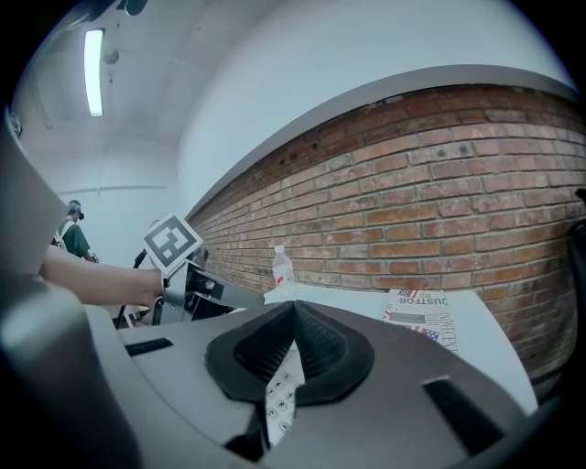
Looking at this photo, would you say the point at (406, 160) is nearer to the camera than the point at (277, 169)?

Yes

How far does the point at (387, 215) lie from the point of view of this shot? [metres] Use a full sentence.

The distance between the camera and the point at (387, 215) comes out to 0.414 meters.

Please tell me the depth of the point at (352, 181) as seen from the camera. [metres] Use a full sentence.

The point at (352, 181) sits 0.475 meters from the camera.

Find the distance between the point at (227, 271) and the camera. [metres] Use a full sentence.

The z-distance from the camera to the point at (227, 271) is 1.228 meters.

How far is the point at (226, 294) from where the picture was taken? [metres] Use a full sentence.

The range from the camera to the point at (226, 294) is 0.164 meters.

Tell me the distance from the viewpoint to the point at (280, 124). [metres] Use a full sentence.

The picture puts the point at (280, 124) at a depth of 0.466 meters.

